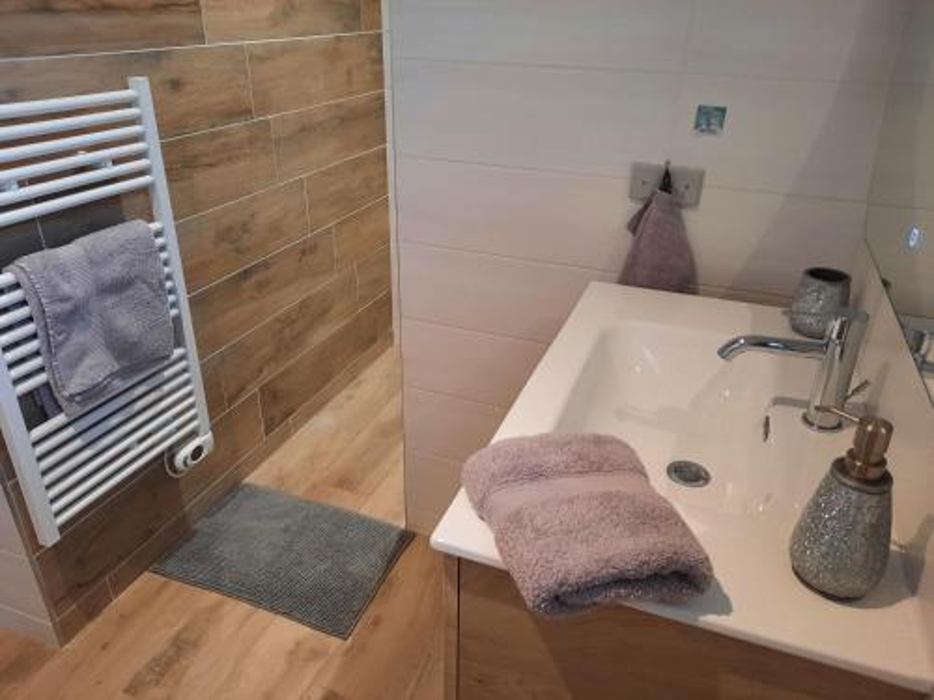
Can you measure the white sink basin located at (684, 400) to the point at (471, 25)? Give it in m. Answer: 0.66
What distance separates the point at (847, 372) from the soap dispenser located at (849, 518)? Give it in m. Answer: 0.30
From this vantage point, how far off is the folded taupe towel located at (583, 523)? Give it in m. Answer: 1.03
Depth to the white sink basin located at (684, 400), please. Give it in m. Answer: 1.42
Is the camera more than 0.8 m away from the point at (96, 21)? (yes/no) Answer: Yes.
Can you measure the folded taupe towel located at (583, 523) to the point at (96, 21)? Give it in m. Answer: 1.20
